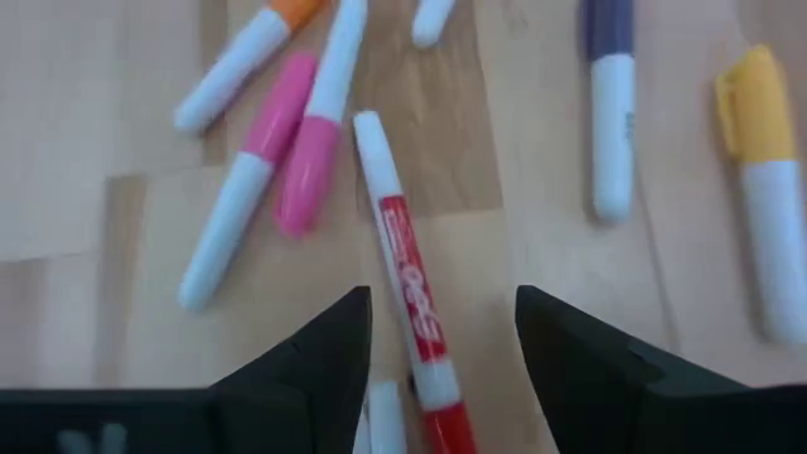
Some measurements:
In the end effector's frame, what is the left/right and up/down move toward the red marker at (412, 303)? (in cm) Needs 0.8 cm to the left and 0.5 cm down to point at the red marker at (412, 303).
How far is it, along the gripper's heading, from the fingertips to the red marker at (412, 303)? (in cm) Still 0.6 cm.
